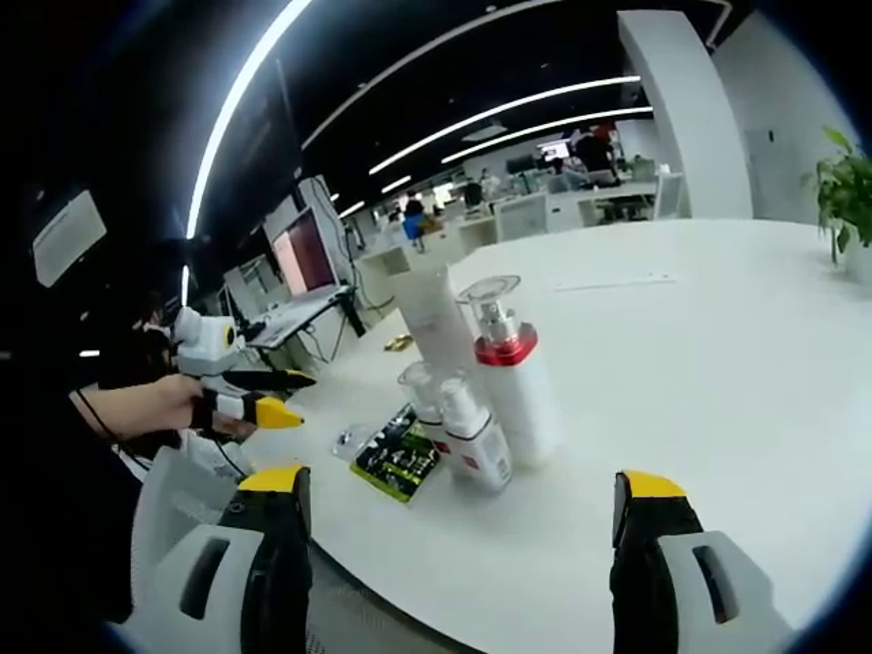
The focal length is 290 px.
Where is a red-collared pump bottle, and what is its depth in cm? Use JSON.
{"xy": [512, 368], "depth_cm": 18.2}
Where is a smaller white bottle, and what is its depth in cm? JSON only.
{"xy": [473, 446], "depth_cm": 19.4}
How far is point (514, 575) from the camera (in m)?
0.152
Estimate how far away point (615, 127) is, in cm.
338.9
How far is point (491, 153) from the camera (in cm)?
445.8
